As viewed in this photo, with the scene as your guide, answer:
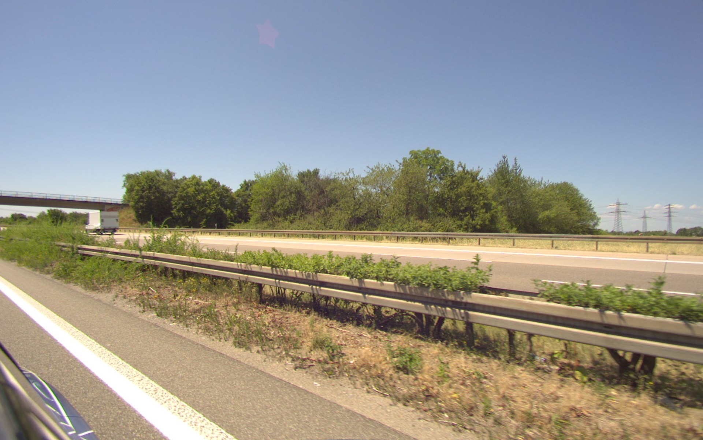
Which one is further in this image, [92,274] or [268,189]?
[268,189]

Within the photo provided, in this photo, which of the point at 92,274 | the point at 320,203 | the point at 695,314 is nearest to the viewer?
the point at 695,314

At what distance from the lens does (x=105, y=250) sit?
36.9 feet

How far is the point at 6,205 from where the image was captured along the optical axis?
7558cm

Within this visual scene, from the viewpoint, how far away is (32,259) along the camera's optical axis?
13.9 metres

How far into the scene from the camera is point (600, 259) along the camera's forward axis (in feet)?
45.4

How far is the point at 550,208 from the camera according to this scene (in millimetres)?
62834

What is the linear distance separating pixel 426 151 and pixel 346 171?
12819 mm

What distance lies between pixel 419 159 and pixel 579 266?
3908 centimetres

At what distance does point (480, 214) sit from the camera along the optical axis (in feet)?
150

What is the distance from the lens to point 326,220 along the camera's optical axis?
45.0m

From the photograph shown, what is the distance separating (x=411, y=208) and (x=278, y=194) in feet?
67.5

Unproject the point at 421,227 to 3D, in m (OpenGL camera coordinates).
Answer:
(8.00, -0.85, -38.80)

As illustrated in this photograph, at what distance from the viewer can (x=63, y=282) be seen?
9384 millimetres

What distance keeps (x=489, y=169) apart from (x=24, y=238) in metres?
73.2

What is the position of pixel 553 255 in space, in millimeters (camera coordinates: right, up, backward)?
(8801, -1528, -15508)

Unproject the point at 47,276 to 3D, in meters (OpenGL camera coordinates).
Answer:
(-8.66, -1.63, -10.61)

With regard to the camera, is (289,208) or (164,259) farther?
(289,208)

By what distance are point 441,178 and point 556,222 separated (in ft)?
123

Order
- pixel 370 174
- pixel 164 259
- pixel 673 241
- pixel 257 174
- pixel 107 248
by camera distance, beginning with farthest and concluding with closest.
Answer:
1. pixel 257 174
2. pixel 370 174
3. pixel 673 241
4. pixel 107 248
5. pixel 164 259

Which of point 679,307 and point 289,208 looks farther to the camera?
point 289,208

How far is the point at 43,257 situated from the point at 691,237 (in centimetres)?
2666

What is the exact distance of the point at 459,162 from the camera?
162 feet
